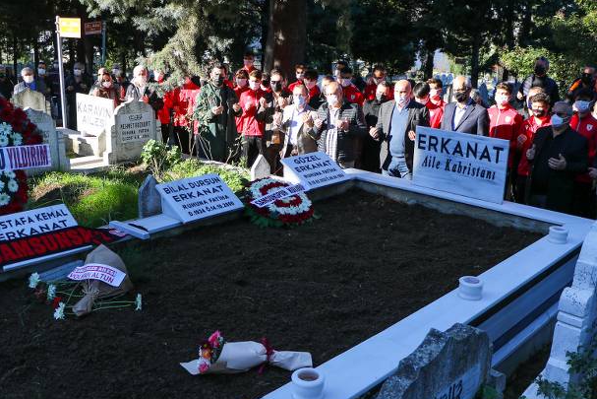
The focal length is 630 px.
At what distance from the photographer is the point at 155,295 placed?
4.53 m

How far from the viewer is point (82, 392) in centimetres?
337

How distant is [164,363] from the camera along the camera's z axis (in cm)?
366

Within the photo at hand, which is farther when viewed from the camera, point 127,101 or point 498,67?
point 498,67

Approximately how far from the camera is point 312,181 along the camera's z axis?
279 inches

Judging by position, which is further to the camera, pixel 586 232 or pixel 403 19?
pixel 403 19

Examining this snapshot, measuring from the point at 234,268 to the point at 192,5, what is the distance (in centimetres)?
957

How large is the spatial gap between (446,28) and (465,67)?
7049 millimetres

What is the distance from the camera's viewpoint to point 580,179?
699 centimetres

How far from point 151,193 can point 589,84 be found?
7.02m

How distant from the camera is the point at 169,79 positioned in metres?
14.0

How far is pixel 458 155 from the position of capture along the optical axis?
22.0 ft

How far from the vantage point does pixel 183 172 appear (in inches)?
363

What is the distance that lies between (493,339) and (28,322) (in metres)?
3.07

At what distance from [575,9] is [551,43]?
3.25m

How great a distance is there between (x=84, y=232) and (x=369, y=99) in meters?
5.72

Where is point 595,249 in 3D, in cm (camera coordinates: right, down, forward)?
(184, 31, 392)

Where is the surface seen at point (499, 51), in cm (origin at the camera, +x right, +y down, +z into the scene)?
(650, -478, 2049)

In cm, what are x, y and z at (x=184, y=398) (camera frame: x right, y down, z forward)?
(-60, 104, 331)

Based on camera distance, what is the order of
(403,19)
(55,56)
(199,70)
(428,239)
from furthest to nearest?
(55,56) > (403,19) > (199,70) > (428,239)

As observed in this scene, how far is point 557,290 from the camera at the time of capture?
5.21 metres

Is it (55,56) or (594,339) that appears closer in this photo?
(594,339)

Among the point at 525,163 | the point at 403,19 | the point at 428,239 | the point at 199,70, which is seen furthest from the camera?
the point at 403,19
